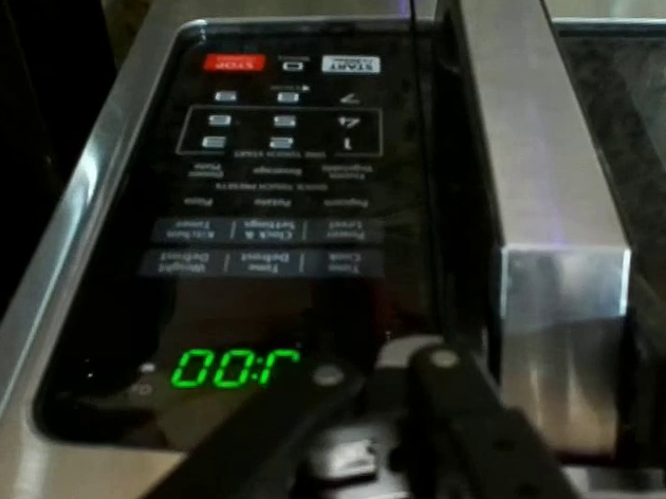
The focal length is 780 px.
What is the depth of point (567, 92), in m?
0.180
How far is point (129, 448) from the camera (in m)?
0.150
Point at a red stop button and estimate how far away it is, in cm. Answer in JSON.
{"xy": [220, 61], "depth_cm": 26.1}
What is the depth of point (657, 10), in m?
0.295
